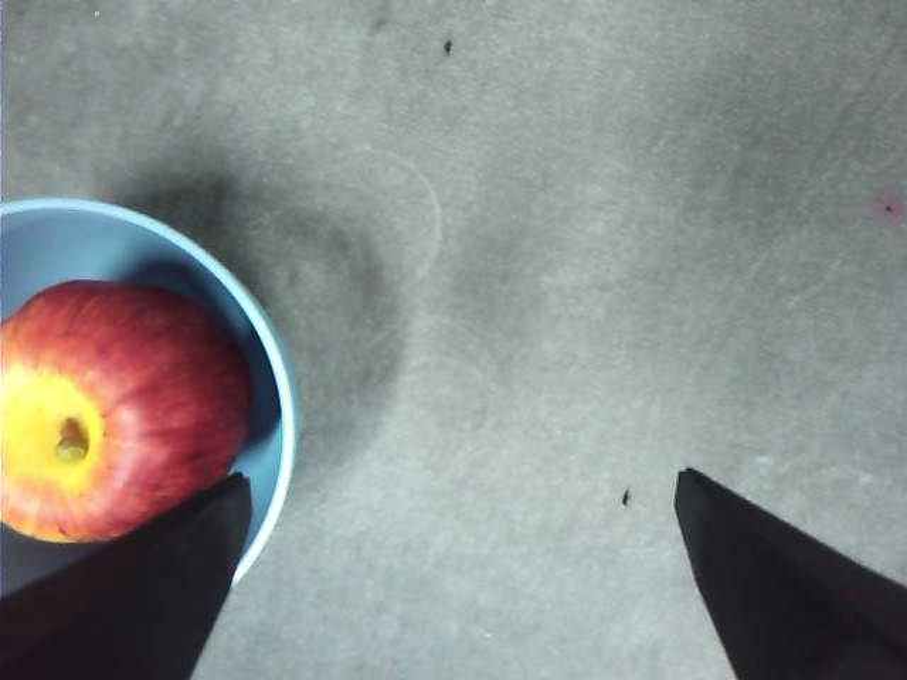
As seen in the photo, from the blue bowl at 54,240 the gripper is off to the right.
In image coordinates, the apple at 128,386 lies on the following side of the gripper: left.
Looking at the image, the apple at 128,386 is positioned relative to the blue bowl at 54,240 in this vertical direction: down.
